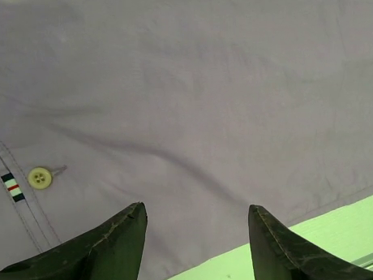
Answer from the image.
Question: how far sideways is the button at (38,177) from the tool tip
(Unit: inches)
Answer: 4.5 inches to the left

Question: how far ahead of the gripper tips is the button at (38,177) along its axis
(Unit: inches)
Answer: 2.3 inches

